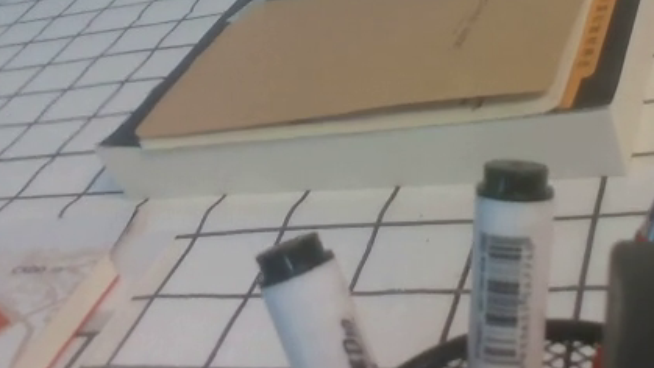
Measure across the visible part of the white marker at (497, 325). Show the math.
Real span ~ 1.4 cm
Edges: (469, 324), (544, 329)
Apparent span = sqrt((544 - 469)**2 + (329 - 324)**2) = 75 px
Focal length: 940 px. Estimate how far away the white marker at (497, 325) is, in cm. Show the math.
Depth = focal length * real span / apparent span = 940 * 1.4 / 75 = 17.5 cm
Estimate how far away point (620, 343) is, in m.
0.088
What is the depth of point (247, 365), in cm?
36.2
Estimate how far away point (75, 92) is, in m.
0.637
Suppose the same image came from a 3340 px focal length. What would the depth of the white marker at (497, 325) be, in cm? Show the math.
Depth = focal length * real span / apparent span = 3340 * 1.4 / 75 = 62.3 cm
